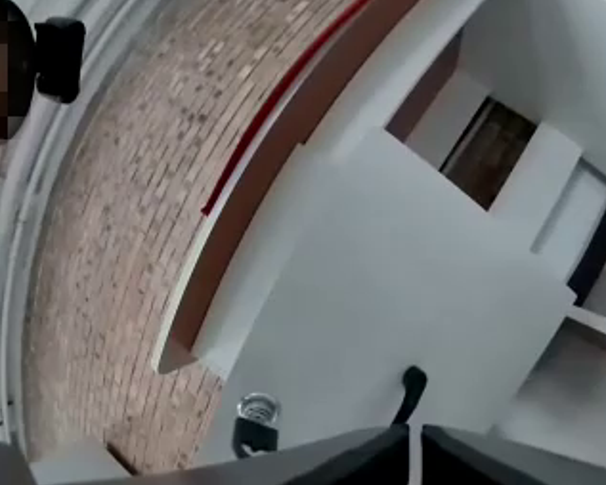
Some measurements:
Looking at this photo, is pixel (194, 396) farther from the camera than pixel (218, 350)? Yes
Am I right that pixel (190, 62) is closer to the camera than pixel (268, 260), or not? No
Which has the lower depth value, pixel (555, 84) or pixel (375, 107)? pixel (375, 107)
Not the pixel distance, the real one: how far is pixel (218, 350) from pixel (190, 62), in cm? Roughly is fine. 140
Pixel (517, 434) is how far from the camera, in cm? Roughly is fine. 24
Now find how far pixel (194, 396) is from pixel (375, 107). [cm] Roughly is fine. 122
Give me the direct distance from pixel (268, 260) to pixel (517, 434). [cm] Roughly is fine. 39
